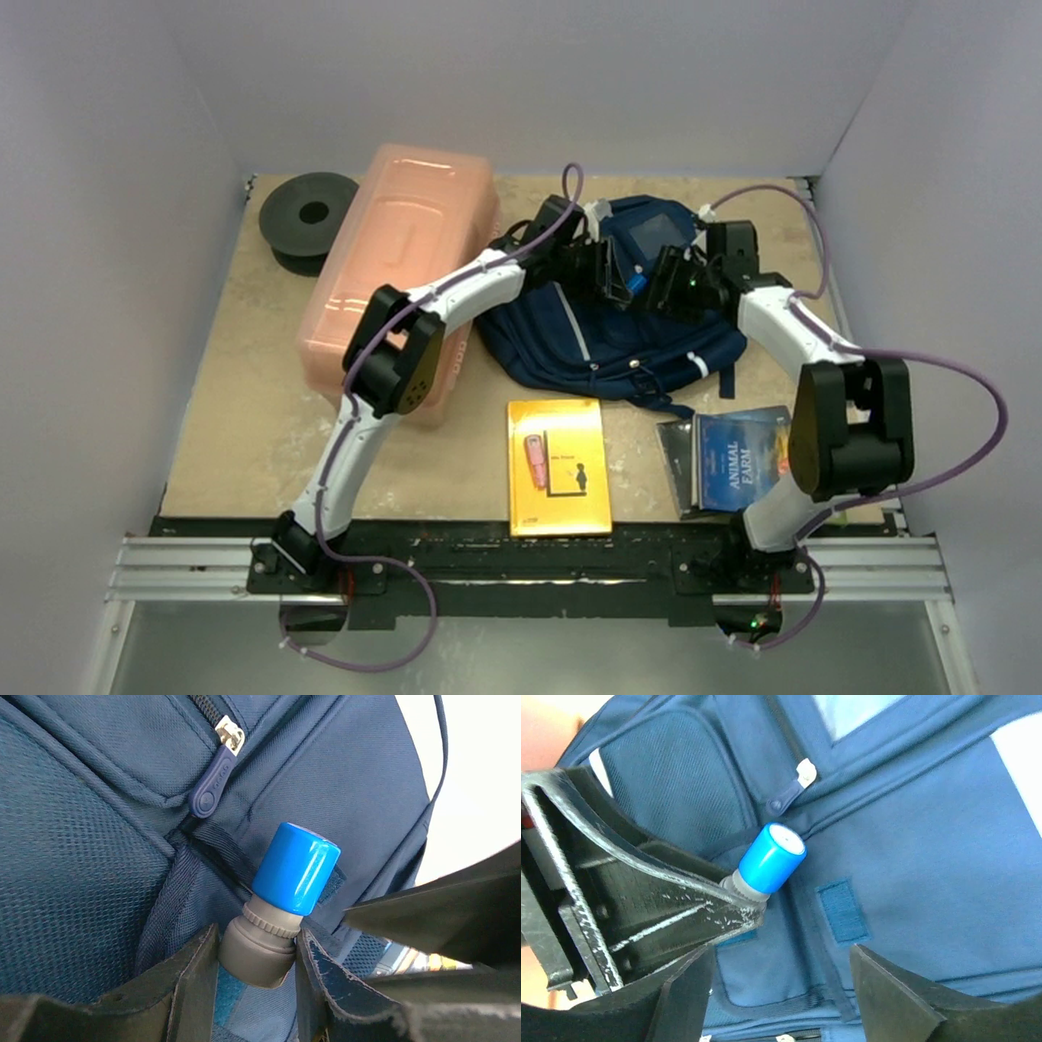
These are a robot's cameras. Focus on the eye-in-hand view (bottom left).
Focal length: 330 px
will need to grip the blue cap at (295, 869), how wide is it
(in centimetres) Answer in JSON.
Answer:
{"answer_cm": 2.7}
